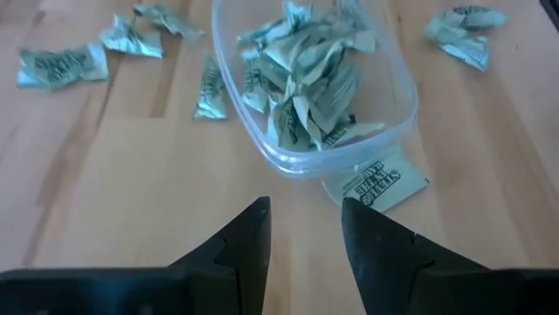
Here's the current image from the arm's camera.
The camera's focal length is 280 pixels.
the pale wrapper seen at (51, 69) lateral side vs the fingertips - left
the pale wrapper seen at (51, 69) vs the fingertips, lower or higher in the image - higher
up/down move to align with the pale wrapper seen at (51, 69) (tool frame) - up 1.9 inches
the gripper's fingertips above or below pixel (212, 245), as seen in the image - above
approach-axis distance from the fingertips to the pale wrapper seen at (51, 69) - 4.5 inches
